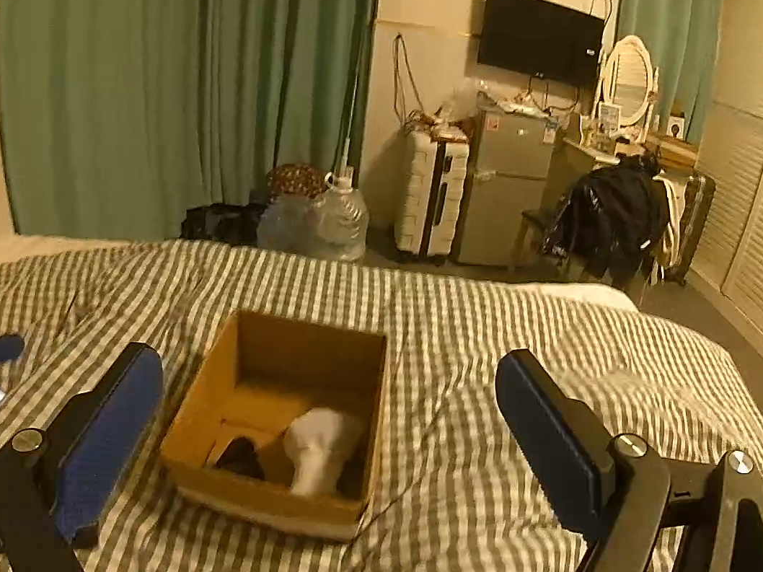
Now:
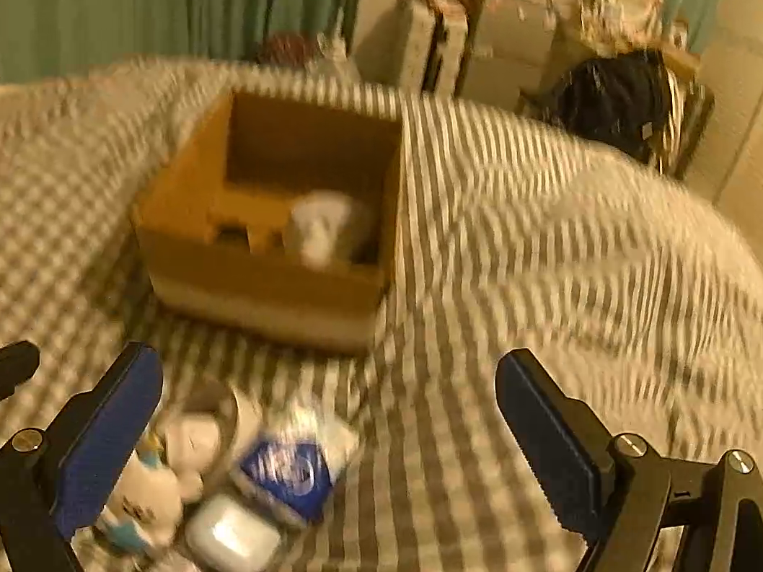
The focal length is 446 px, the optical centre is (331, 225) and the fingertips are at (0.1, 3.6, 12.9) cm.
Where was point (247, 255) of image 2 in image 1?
[254, 485]
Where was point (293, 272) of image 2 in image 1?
[290, 499]
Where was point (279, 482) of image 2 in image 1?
out of view
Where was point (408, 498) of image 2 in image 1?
out of view
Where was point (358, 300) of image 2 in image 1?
[343, 515]
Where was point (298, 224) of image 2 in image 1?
[296, 439]
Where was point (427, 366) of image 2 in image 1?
[399, 559]
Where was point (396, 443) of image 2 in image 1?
out of view
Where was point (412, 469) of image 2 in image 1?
out of view
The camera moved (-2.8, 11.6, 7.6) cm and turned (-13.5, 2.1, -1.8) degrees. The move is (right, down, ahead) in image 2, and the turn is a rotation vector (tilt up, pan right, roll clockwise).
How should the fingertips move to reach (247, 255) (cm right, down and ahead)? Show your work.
Same point in image 1: (254, 485)
Lens distortion: too large to triangulate
Depth by eye ≈ 28.5 cm
Right of the camera = (x - centre x) · depth / focal length = (247 - 331) · 28.5 / 446 = -5.4 cm
Down from the camera = (y - centre y) · depth / focal length = (255 - 225) · 28.5 / 446 = 1.9 cm
Offset = (right, down, depth) - fingertips = (-5.4, 1.9, 28.5) - (0.1, 3.6, 12.9) = (-5.5, -1.7, 15.6) cm
Between the fingers? no
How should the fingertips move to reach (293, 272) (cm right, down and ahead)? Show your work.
Same point in image 1: (290, 499)
Lens distortion: too large to triangulate
Depth by eye ≈ 28.8 cm
Right of the camera = (x - centre x) · depth / focal length = (293 - 331) · 28.8 / 446 = -2.5 cm
Down from the camera = (y - centre y) · depth / focal length = (272 - 225) · 28.8 / 446 = 3.0 cm
Offset = (right, down, depth) - fingertips = (-2.5, 3.0, 28.8) - (0.1, 3.6, 12.9) = (-2.6, -0.6, 15.9) cm
Between the fingers? no
